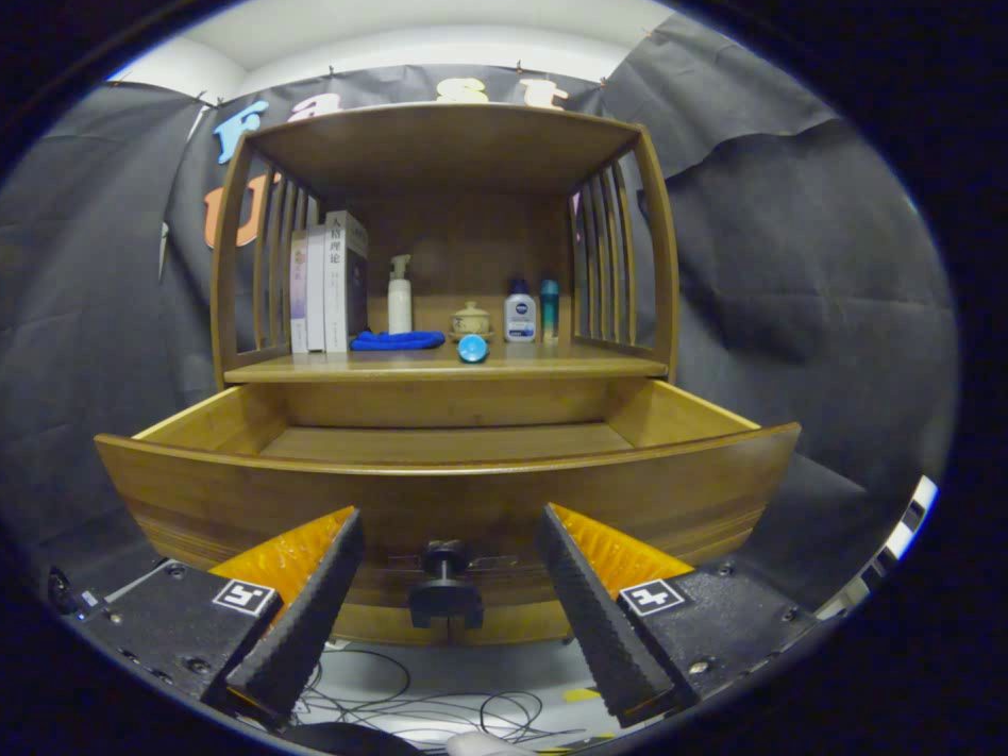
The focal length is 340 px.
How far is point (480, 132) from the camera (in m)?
0.359
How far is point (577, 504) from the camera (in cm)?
15.6
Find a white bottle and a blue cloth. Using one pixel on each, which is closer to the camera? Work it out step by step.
White bottle: at (398, 289), depth ≈ 62.2 cm
Blue cloth: at (421, 339), depth ≈ 55.9 cm
Compare the depths: 55.9 < 62.2
Answer: blue cloth
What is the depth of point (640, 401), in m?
0.380
